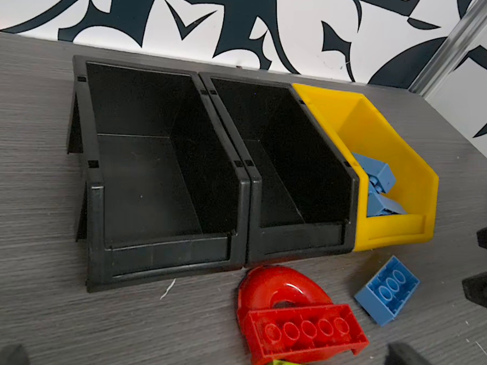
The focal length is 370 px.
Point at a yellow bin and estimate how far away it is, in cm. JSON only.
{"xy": [358, 128], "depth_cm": 46.9}
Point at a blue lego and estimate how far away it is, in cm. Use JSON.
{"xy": [383, 297], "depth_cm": 33.6}
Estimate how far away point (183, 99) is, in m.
0.375
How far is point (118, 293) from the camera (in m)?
0.275
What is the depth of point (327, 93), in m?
0.462
